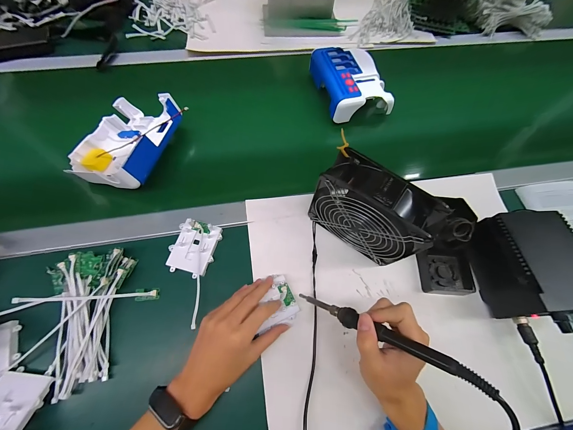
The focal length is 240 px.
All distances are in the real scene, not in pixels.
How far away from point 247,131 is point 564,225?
2.322 feet

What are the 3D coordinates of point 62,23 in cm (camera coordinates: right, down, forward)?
(-53.6, -45.9, 57.7)

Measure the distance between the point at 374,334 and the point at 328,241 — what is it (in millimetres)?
184

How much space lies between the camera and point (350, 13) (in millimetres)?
660

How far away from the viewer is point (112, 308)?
34.0 centimetres

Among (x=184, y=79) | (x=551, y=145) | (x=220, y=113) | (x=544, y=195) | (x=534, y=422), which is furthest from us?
(x=551, y=145)

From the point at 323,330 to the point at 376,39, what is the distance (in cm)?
71.3

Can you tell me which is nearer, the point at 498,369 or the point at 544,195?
the point at 498,369

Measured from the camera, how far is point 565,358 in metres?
0.37

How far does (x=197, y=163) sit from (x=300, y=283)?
19.51 inches

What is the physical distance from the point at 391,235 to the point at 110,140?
0.52 metres

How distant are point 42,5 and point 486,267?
3.502 ft

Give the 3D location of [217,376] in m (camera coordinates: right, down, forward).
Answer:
(-0.082, 0.192, 0.287)

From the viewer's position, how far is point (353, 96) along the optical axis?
0.47 m

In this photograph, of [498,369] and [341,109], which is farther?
[341,109]

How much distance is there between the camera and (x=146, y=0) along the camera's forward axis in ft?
2.12

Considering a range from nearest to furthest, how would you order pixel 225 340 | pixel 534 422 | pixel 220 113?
pixel 225 340 < pixel 534 422 < pixel 220 113

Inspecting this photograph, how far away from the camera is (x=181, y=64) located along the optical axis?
0.59 m

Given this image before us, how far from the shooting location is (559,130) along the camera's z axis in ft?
3.75

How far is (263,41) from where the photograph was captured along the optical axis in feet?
1.99

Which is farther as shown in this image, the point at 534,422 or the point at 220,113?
the point at 220,113

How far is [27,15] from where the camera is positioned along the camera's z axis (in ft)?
1.80

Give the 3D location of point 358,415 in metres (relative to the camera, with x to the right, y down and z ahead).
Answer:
(0.094, 0.260, 0.313)
